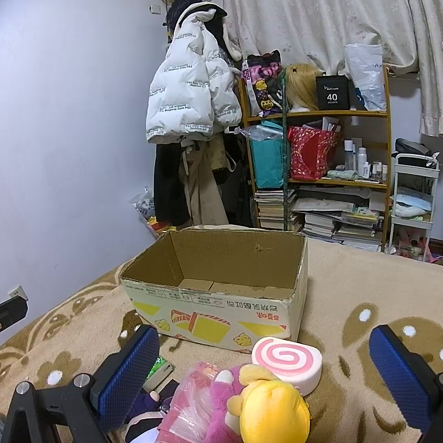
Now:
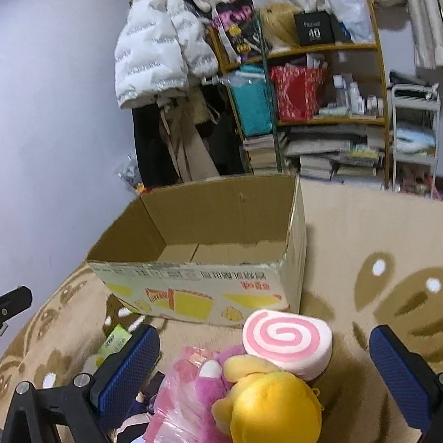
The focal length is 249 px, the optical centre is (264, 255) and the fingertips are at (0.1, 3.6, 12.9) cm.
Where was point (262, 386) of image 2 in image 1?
[268, 387]
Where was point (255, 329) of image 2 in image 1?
[263, 350]
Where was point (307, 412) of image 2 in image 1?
[300, 415]
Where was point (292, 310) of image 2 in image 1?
[292, 340]
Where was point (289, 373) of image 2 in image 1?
[288, 383]
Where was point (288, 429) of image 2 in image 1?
[285, 427]
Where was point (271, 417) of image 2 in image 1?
[274, 414]
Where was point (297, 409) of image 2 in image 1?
[294, 411]
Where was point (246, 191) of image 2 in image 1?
[263, 243]
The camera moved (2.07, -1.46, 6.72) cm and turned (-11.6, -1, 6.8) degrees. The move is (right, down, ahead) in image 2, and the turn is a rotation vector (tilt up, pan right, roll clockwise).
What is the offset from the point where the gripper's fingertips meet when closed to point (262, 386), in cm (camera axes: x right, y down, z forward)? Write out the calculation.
Same point in image 1: (268, 387)
Lens distortion: large, but it has little effect on this depth
With the camera's turn undone = (268, 387) rotated by (11.6, 1, -6.8) degrees = (283, 327)
Disparity in y = 327 - 386 = -59 px
Pixels from centre = 327 - 255 = 72 px
Depth = (focal length · move down - pixels from centre · move ahead) / disparity = (249 · (-1.46) - 72 · 6.72) / (-59) = (-363.54 - 483.84) / (-59) = -847.38 / (-59) = 14.4 cm
Right of the camera ≈ -0.1 cm
Down from the camera ≈ 8.4 cm
Offset = (right, down, depth) - fingertips = (-0.1, 8.4, 14.4) - (0.1, 3.6, 12.9) = (-0.2, 4.8, 1.5) cm
Between the fingers? no
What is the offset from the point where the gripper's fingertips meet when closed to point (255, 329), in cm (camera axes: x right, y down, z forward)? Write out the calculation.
Same point in image 1: (263, 350)
Lens distortion: too large to triangulate
Estimated depth ≈ 21.7 cm
Right of the camera ≈ -0.8 cm
Down from the camera ≈ 6.7 cm
Offset = (right, down, depth) - fingertips = (-0.8, 6.7, 21.7) - (0.1, 3.6, 12.9) = (-0.9, 3.1, 8.8) cm
Between the fingers? no
